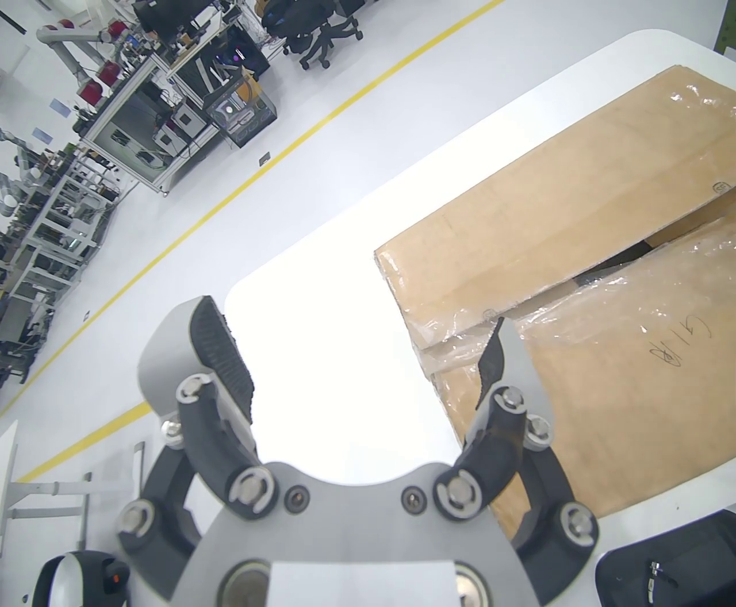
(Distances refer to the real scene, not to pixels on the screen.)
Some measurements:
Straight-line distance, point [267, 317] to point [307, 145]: 186.0 cm.
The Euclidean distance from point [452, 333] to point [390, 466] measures 22.8 cm.
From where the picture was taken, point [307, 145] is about 197.1 cm away.
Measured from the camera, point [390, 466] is 34.3 cm away.
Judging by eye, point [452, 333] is 21.1 cm from the camera.
